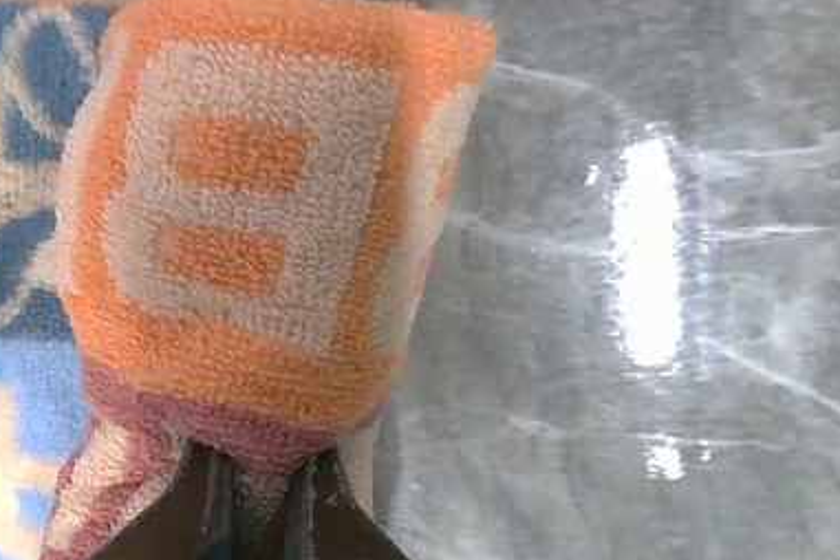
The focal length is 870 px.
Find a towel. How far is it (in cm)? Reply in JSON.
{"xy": [259, 168], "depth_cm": 11.0}
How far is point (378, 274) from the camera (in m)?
0.114
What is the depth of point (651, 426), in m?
0.169
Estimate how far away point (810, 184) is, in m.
0.152
